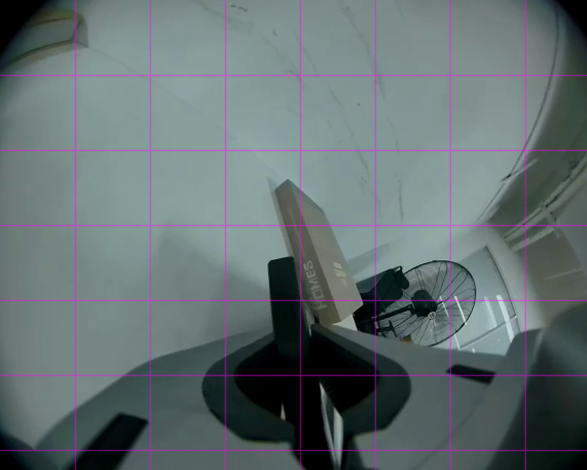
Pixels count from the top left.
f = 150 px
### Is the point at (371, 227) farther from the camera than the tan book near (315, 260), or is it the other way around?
point at (371, 227)

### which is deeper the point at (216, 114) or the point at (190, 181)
point at (216, 114)

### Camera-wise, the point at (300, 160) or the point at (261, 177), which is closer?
point at (261, 177)

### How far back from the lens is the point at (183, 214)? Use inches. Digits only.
5.4

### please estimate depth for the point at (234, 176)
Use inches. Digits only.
9.4

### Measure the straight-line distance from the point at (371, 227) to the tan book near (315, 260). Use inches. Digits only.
24.4

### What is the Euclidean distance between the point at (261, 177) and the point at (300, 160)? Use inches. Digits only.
4.7

